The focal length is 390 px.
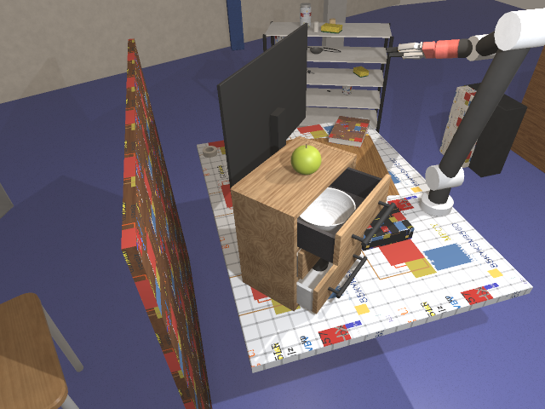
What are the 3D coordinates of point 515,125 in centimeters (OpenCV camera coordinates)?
(139.7, -45.2, 222.2)

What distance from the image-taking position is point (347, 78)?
2557mm

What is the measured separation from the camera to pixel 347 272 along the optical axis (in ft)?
3.34

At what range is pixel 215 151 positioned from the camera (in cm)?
150.2

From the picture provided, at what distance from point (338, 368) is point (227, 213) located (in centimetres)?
77.3

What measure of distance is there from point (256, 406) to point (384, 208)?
0.85 meters

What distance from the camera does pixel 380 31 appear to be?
7.706 ft

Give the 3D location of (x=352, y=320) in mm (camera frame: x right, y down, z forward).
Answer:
(192, 276, 923)

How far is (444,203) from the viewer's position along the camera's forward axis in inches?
46.77

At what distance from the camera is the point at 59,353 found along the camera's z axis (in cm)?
160.3

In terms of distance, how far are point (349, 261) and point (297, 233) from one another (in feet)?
0.85

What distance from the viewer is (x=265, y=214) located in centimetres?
80.5

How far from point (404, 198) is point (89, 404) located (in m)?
1.34

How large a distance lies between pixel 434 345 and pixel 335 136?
0.93 m

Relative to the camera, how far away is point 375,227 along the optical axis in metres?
0.79

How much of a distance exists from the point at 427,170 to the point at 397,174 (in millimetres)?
212

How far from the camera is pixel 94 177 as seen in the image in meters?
2.57

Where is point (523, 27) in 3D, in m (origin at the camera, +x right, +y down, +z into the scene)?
(0.490, -0.345, 0.755)
